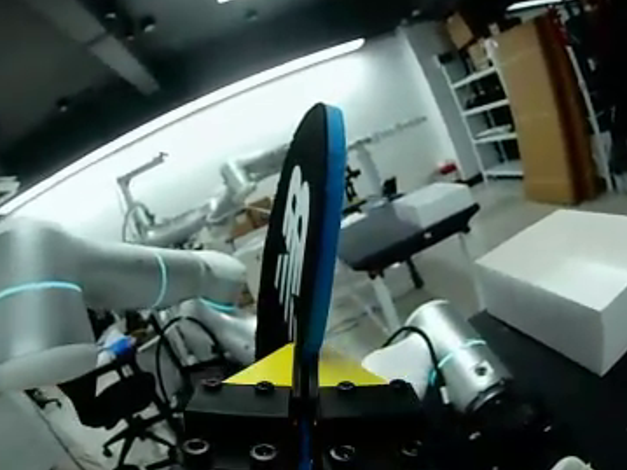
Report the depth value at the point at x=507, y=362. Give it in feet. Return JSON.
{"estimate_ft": 2.0}
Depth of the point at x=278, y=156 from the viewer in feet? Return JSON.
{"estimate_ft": 5.2}
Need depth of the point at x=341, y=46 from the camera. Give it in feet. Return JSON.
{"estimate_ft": 14.9}
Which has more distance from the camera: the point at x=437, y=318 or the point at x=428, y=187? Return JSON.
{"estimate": "point at x=428, y=187"}
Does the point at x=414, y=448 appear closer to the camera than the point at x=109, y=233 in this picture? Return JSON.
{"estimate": true}
